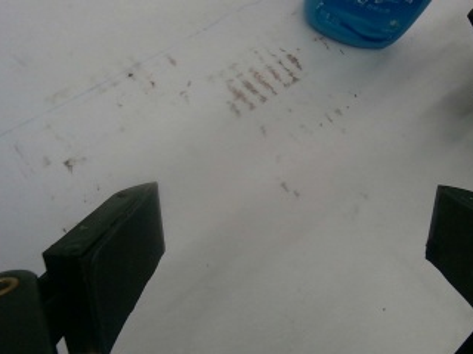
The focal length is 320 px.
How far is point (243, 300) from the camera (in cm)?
20.6
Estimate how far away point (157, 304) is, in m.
0.196
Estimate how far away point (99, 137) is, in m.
0.216
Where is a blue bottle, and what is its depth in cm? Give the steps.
Pixel: (364, 24)
Edges: (311, 24), (411, 24)
Size in the image = 411 − 311 = 100 px
True size ≈ 7.8 cm
Distance = focal length × true size / size in the image = 320 × 7.8 / 100 = 25.0 cm
